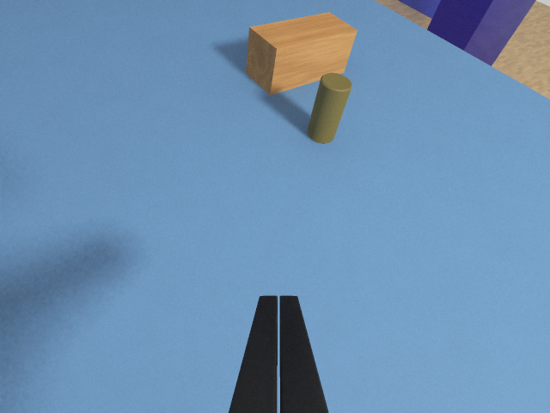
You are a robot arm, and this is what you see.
Q1. Please tell me if, in the camera image, the end effector must shift up or down to be aimed at the cylinder seen at [328, 107].
A: up B: down
A1. A

Q2. Along the approach axis only, how far from the fingertips to the cylinder seen at [328, 107]?
A: 93 millimeters B: 191 millimeters
A2. B

Q3. Please report the left/right offset of the block seen at [298, 51] from the gripper. (Unit: millimeters)
A3. right 18 millimeters

Q4. Quick check: fingertips to pixel [537, 115], along the approach axis, how far?
A: 307 millimeters B: 488 millimeters
A4. A

Q5. I need to center on the cylinder seen at [328, 107]. Shift left or right?
A: left B: right
A5. B

Q6. Tell me the horizontal and vertical moves to align the end effector with pixel [537, 115].
A: right 291 millimeters, down 33 millimeters B: left 291 millimeters, up 33 millimeters C: right 291 millimeters, up 33 millimeters D: left 291 millimeters, down 33 millimeters
A6. C

Q7. Estimate the left/right move needed to align the gripper with pixel [221, 288].
A: right 34 millimeters B: left 34 millimeters
A7. B

Q8. Is pixel [413, 276] inside 100 millimeters of the manipulator's finger tips?
A: No B: Yes
A8. A

